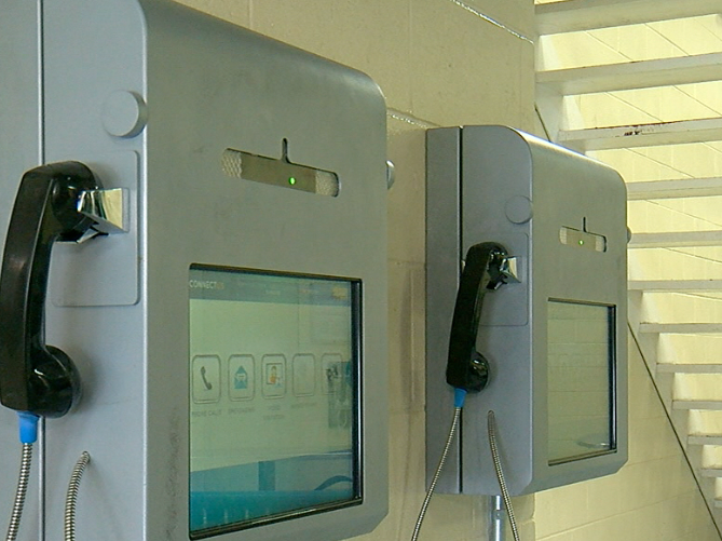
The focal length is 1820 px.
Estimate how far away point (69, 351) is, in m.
1.60
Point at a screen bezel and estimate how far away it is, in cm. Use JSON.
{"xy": [354, 404], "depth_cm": 189.2}
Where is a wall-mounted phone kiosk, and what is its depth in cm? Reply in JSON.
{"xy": [527, 311], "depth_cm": 219.1}
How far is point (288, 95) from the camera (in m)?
1.74
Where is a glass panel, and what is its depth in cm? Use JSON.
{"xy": [271, 397], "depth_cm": 177.2}
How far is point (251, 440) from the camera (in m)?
1.74
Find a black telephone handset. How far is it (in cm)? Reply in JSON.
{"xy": [28, 283], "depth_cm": 152.3}
